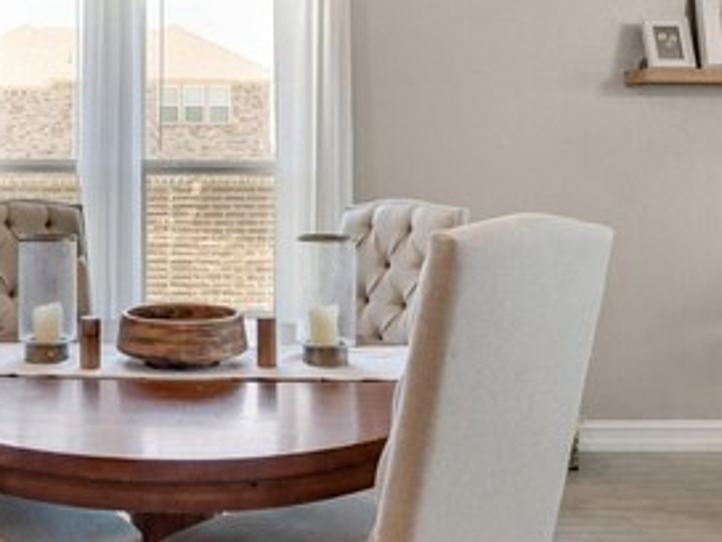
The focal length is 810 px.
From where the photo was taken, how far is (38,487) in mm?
1248

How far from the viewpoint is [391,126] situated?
3566 millimetres

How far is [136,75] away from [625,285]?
2.28m

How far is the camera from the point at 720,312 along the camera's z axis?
399 centimetres

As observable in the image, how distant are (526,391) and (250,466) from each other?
0.42 m

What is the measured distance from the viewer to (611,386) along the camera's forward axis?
3.91 meters

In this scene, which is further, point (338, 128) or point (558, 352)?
point (338, 128)

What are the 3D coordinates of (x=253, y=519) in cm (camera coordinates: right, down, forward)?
(-21, 46, 156)

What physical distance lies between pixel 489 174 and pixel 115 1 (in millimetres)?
1757

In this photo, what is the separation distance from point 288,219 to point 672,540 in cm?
168

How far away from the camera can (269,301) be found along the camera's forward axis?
3500mm

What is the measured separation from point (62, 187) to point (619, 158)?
239 centimetres

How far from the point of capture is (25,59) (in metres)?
3.13

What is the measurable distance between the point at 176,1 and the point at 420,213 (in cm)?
150

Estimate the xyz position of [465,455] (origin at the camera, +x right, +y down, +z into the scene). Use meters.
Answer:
(0.13, 0.24, 1.19)

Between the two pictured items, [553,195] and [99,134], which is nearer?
[99,134]

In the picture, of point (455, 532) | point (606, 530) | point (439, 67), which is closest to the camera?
point (455, 532)

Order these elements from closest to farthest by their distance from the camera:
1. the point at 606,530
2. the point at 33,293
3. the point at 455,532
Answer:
the point at 455,532, the point at 33,293, the point at 606,530

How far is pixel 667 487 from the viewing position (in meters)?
3.50

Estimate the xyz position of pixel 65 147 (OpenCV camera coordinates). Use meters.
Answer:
(-1.23, -0.51, 3.21)

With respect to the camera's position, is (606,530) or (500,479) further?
(606,530)

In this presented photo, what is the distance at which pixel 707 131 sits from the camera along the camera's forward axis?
3878 mm

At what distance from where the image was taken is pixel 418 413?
1121 millimetres
